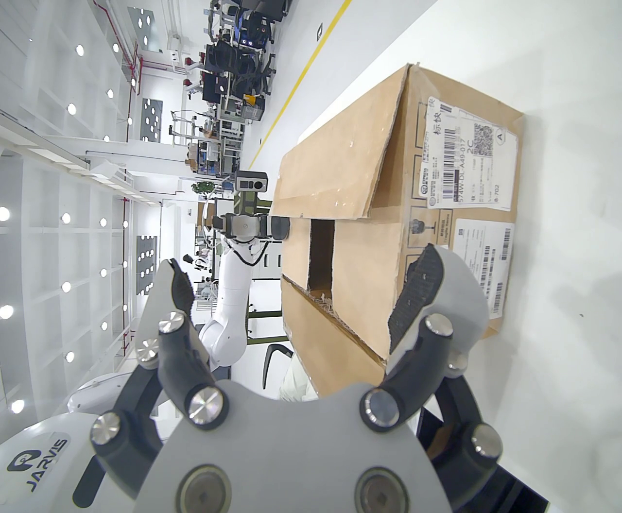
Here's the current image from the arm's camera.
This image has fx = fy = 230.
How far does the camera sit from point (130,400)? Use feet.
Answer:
0.2
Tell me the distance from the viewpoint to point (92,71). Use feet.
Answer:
15.0
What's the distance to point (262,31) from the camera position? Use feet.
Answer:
11.5
